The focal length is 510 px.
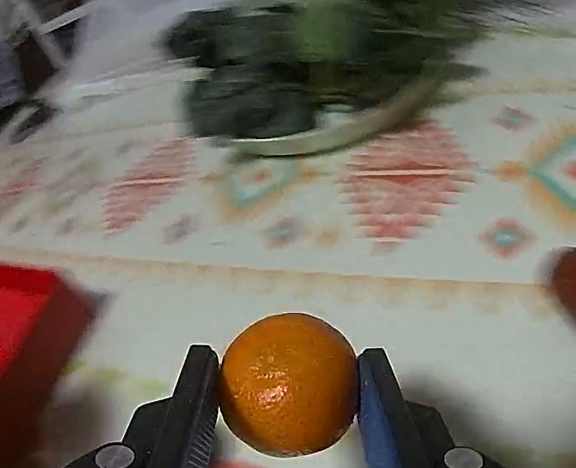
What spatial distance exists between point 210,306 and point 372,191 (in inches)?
4.03

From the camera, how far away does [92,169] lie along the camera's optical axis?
0.41 metres

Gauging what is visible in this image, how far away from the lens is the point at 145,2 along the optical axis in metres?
0.48

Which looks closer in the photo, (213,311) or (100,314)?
(213,311)

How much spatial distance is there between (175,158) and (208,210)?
0.263 ft

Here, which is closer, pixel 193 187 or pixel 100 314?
pixel 100 314

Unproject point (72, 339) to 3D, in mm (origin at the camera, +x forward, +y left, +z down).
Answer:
(261, 118, 58)

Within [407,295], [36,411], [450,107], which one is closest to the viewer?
[407,295]

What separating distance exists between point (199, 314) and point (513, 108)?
0.21m

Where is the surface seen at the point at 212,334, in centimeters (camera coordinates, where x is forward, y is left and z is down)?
(23.9, 3.6, 4.8)

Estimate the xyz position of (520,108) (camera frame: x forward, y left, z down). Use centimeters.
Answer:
(26.9, -13.5, -7.3)

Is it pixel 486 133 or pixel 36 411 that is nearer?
pixel 36 411

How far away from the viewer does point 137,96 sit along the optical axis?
0.48m

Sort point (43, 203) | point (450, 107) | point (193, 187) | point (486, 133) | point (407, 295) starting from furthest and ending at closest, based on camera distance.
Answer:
point (43, 203)
point (193, 187)
point (450, 107)
point (486, 133)
point (407, 295)

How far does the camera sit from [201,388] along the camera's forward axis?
0.336 feet

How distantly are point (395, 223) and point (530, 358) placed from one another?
9.6 centimetres

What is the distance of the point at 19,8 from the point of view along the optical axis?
1414mm

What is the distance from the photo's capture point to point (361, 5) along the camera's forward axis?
0.28m

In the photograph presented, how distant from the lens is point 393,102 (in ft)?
0.93

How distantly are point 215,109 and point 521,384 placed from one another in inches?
8.81

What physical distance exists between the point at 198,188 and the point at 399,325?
17.3 cm

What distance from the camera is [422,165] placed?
267 millimetres

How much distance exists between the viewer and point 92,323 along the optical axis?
27.4cm
